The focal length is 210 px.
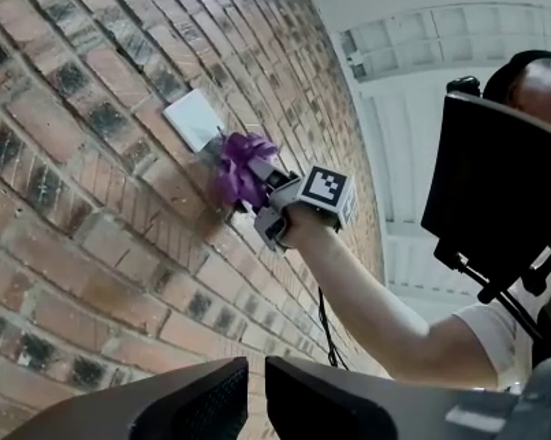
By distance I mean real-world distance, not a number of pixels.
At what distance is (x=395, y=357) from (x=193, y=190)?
0.408 m

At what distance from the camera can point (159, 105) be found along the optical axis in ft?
0.917

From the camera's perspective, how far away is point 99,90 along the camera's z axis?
0.204m

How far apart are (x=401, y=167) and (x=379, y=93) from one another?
712 millimetres

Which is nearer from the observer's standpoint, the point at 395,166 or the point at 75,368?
the point at 75,368

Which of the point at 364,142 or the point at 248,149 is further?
the point at 364,142

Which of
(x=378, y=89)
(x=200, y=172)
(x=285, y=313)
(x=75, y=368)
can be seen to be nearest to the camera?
(x=75, y=368)

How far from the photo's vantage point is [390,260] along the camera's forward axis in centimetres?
248.4

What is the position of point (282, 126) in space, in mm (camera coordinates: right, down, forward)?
(22, -254, 546)

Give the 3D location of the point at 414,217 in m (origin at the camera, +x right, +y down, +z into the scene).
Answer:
(1.428, -0.049, 1.961)

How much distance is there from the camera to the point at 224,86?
1.272 feet

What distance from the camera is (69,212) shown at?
0.598ft

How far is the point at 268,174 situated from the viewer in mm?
333

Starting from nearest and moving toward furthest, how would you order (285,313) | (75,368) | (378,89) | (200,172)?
(75,368) < (200,172) < (285,313) < (378,89)

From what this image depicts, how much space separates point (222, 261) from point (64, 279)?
262mm

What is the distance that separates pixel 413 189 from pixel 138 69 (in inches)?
82.93

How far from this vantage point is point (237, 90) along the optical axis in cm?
41.4

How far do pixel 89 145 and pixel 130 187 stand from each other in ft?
0.264

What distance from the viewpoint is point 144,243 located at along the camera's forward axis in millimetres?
263

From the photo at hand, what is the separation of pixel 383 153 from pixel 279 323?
168.4 cm

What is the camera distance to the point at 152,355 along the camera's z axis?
0.255 metres

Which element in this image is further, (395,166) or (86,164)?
(395,166)

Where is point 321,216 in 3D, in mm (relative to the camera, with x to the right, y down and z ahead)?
(69, -6, 307)
